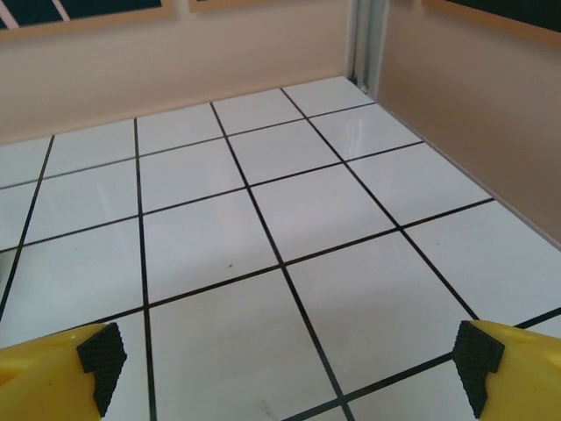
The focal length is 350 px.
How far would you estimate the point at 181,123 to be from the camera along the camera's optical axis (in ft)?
1.410

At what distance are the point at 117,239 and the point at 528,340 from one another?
0.285 m

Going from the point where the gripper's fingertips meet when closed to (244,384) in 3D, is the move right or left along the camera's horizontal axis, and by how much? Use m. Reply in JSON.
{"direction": "left", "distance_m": 0.023}

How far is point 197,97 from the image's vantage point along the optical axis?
0.493m

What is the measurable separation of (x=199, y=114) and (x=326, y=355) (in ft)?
1.128

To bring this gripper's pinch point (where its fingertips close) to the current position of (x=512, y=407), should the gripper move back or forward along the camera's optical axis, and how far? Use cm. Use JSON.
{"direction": "back", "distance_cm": 2.1}

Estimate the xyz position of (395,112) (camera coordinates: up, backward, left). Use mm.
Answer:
(152, -515, -173)

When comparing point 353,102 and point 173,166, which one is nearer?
point 173,166

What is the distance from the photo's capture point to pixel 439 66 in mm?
401

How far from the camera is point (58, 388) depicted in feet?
0.228

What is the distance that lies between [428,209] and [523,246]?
7.3 centimetres

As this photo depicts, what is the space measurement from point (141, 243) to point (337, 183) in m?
0.180

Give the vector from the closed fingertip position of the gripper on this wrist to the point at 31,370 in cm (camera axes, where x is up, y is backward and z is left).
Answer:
(0.4, 2.6, 5.0)

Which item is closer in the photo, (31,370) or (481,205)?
(31,370)

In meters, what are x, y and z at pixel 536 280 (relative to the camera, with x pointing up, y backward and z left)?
(-0.045, -0.235, -0.176)

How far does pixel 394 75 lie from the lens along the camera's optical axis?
0.492m

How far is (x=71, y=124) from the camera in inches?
18.02

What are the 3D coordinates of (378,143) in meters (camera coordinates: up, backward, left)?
(0.076, -0.370, -0.105)

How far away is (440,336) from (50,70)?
49.7 cm

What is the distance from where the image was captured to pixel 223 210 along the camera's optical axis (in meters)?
0.306

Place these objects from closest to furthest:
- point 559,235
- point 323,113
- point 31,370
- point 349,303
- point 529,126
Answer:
point 31,370 → point 349,303 → point 559,235 → point 529,126 → point 323,113

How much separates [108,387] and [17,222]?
29.8 centimetres

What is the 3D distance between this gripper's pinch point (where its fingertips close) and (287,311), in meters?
0.139

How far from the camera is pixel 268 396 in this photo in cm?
19.1

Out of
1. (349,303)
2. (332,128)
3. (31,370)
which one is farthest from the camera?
(332,128)

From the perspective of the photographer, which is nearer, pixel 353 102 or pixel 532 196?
pixel 532 196

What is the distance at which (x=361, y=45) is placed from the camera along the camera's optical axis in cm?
50.7
